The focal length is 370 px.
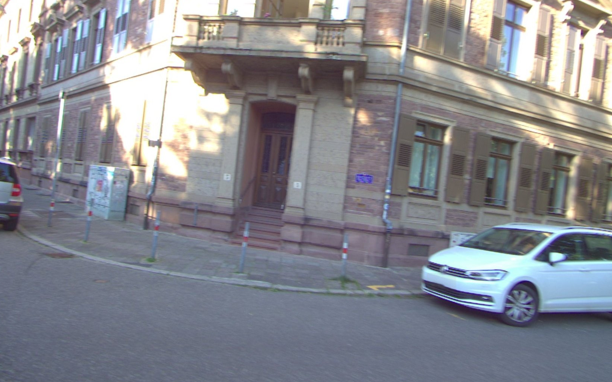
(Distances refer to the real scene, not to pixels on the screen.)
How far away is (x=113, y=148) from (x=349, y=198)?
864 centimetres

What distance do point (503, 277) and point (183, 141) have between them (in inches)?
332

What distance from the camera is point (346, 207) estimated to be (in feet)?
31.8

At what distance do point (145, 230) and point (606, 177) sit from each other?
15128mm

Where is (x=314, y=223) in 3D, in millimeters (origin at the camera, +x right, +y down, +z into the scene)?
(208, 827, 9604)

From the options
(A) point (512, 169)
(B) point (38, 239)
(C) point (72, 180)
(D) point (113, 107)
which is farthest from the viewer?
(C) point (72, 180)

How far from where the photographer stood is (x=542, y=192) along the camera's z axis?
11.7m

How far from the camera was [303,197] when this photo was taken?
9.68 m

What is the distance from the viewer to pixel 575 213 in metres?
12.4

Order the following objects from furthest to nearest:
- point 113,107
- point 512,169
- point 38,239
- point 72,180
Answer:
1. point 72,180
2. point 113,107
3. point 512,169
4. point 38,239

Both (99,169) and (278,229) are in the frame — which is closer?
(278,229)

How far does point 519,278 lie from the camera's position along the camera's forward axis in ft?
19.3

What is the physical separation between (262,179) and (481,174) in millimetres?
6437

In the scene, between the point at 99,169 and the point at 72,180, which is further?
the point at 72,180

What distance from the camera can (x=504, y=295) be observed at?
5772mm

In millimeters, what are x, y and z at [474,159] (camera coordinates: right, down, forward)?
(4736, -859, 10594)

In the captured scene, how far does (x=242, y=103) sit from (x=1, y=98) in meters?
28.8

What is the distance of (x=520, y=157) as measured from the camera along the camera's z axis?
11.4 meters

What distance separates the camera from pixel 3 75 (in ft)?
92.2

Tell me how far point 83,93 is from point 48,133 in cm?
505

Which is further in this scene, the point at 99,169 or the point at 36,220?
the point at 99,169

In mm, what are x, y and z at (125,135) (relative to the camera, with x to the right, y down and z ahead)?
(-6049, -1799, 12241)

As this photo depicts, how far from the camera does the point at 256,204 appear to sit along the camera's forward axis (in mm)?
11509
